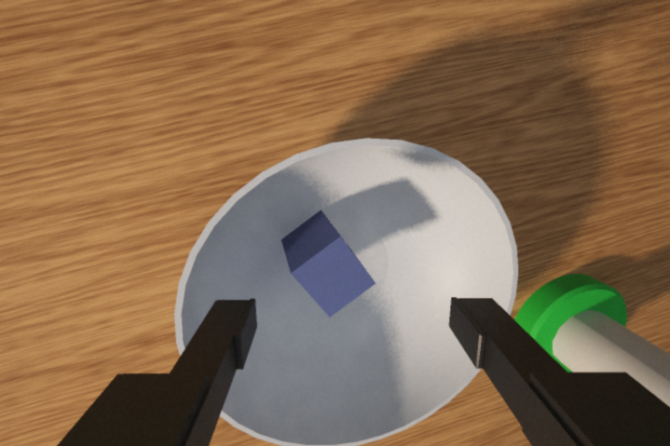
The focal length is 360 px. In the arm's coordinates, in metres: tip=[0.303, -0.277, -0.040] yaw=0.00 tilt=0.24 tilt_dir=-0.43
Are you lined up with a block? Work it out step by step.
Block: at (325, 264)
Spot straight below the gripper: (323, 256)
Offset right in the image ≈ 0.001 m
Offset up in the image ≈ -0.005 m
Image right, in the arm's axes = (cos(yaw), sin(yaw)) = (cos(0.00), sin(0.00)) = (1.000, 0.000)
Image up, in the arm's axes = (-sin(yaw), cos(yaw)) = (0.000, 1.000)
Move = offset right · image right + offset up · image up = 0.001 · (1.000, 0.000) + (-0.005) · (0.000, 1.000) = (0.001, -0.005) m
Goal = tip + move = (0.303, -0.277) + (0.001, -0.005) = (0.304, -0.282) m
Distance to move = √(0.001² + (-0.005)²) = 0.005 m
Lined up (within 0.02 m)? 0.005 < 0.02, so yes
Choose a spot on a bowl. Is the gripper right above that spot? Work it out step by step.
Bowl: at (385, 331)
Spot straight below the gripper: (323, 256)
Offset right in the image ≈ 0.052 m
Offset up in the image ≈ -0.081 m
Image right, in the arm's axes = (cos(yaw), sin(yaw)) = (cos(0.00), sin(0.00)) = (1.000, 0.000)
Image up, in the arm's axes = (-sin(yaw), cos(yaw)) = (0.000, 1.000)
Move = offset right · image right + offset up · image up = 0.052 · (1.000, 0.000) + (-0.081) · (0.000, 1.000) = (0.052, -0.081) m
Goal = tip + move = (0.303, -0.277) + (0.052, -0.081) = (0.355, -0.358) m
Distance to move = √(0.052² + (-0.081)²) = 0.096 m
Lined up (within 0.02 m)? 0.096 ≥ 0.02, so no
